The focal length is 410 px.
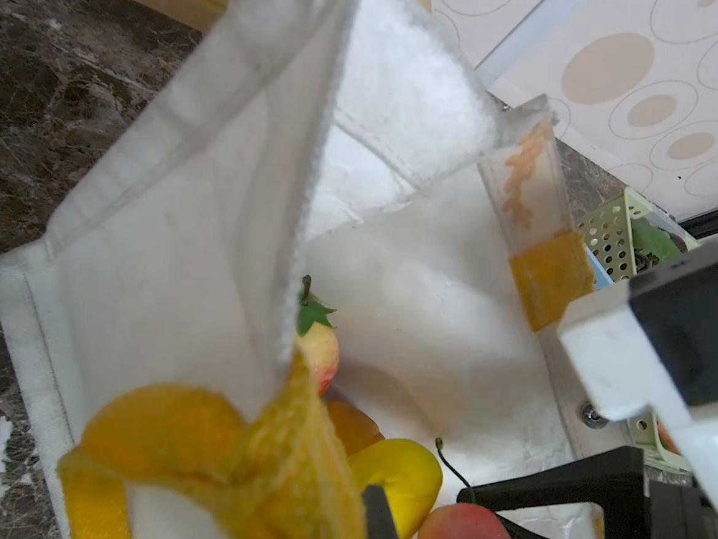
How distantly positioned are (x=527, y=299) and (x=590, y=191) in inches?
21.04

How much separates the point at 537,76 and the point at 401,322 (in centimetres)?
48.3

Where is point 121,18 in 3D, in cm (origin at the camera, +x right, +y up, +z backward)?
(-18.5, 18.2, -31.8)

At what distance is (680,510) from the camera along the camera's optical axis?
0.447ft

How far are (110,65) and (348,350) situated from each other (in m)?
0.263

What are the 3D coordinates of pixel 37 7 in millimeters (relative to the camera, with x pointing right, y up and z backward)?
(-227, 173, -287)

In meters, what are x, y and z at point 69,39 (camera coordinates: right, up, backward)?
(-0.208, 0.154, -0.293)

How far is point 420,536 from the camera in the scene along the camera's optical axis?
176 millimetres

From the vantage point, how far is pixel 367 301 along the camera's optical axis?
239 mm

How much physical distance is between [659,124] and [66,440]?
0.783 meters

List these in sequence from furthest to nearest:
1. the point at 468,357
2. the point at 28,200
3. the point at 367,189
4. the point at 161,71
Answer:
the point at 161,71
the point at 28,200
the point at 468,357
the point at 367,189

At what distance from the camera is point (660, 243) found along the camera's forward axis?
0.516 meters

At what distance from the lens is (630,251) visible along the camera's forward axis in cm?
47.1

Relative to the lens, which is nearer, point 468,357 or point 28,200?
point 468,357

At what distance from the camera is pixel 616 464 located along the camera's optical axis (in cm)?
16.2

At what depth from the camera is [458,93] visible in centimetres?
12.3

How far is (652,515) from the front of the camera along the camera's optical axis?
137 millimetres

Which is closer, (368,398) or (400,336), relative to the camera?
(400,336)

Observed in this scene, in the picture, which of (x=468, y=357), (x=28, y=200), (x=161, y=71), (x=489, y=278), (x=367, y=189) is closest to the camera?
(x=367, y=189)

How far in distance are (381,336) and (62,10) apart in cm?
31.6

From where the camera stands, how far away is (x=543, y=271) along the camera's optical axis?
0.196 metres

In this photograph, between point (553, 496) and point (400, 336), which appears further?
point (400, 336)

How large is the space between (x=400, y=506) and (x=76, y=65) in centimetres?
33.9
